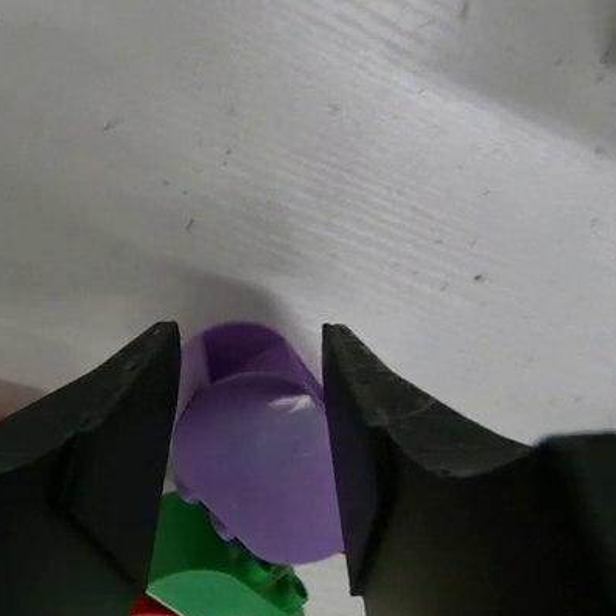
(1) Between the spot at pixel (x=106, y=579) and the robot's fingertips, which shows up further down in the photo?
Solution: The spot at pixel (x=106, y=579) is further down in the photo.
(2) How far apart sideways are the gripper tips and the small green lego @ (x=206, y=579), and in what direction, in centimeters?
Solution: Maybe 1.1 cm left.
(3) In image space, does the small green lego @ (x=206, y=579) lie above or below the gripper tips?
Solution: In the 2D image, the small green lego @ (x=206, y=579) is below the gripper tips.
